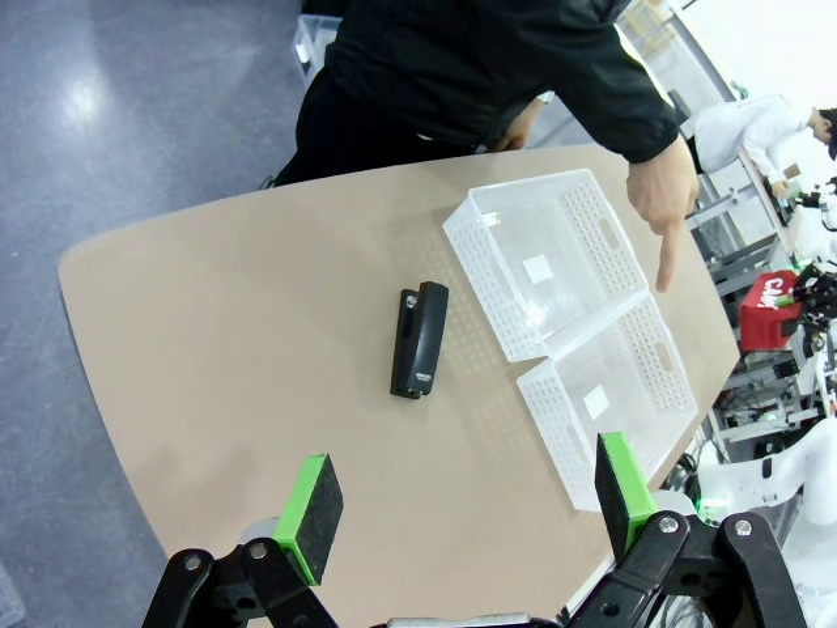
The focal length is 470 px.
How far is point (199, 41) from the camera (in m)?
1.486
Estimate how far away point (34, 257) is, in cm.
101.3
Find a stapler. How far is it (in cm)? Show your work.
Position in the image: (420, 339)
Endpoints: (412, 397), (426, 282)
Apparent size = √((426 - 412)² + (397 - 282)²) = 116 px
Physical size ≈ 11.6 cm
Depth = focal length × physical size / apparent size = 470 × 11.6 / 116 = 47.0 cm
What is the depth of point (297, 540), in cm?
10.4
